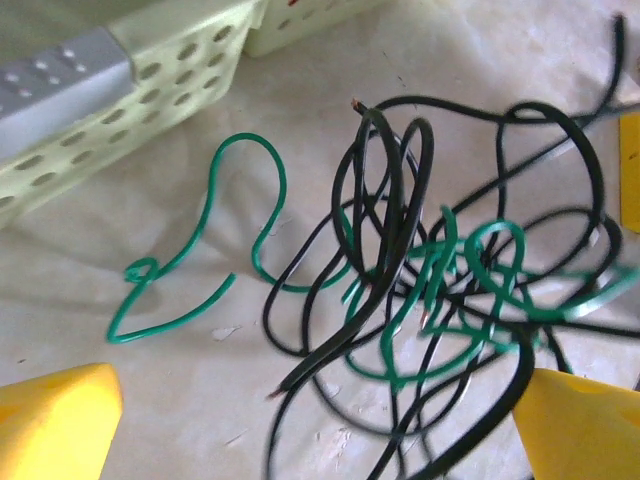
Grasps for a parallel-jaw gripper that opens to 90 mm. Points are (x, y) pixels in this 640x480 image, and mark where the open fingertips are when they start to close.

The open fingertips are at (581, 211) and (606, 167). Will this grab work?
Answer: No

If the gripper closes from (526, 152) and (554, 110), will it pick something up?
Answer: Yes

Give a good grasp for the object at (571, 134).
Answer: [[539, 88], [542, 175]]

